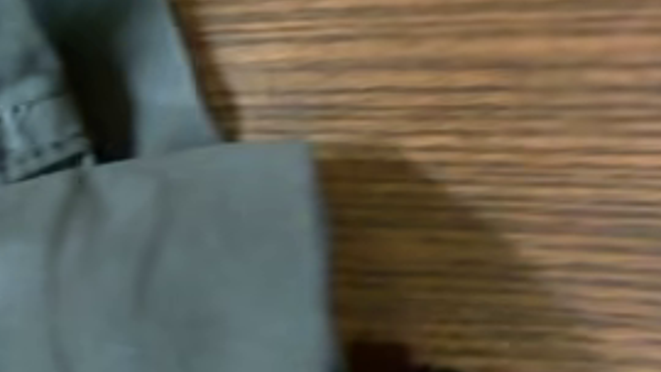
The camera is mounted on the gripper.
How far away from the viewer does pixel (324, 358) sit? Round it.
0.09m
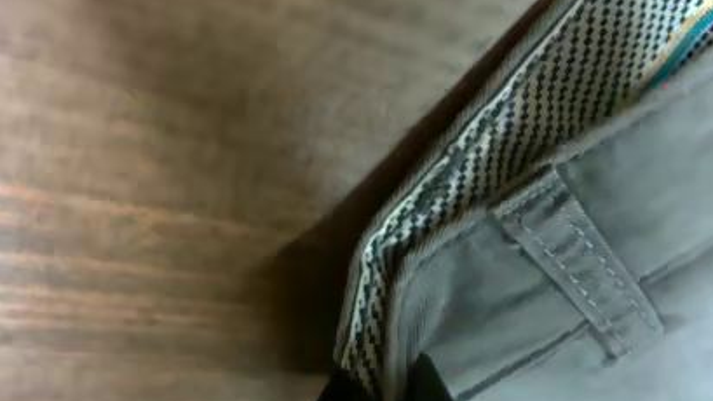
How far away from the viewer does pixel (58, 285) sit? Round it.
0.07m
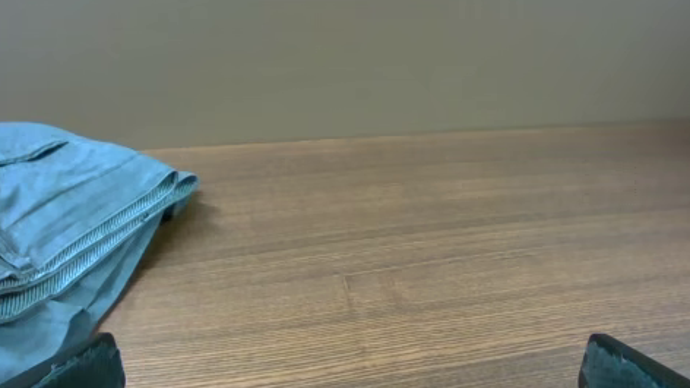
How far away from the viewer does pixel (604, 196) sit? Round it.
0.51m
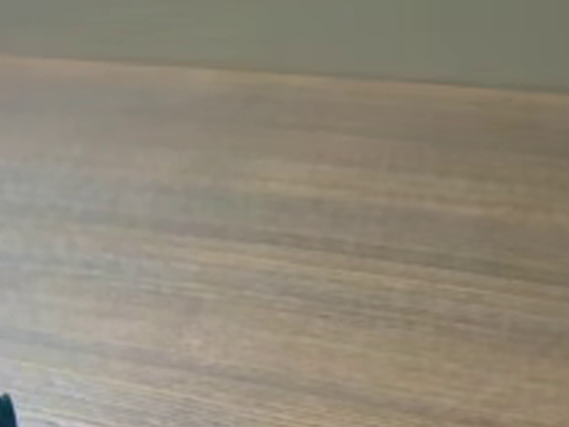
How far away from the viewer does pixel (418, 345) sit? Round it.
0.39m
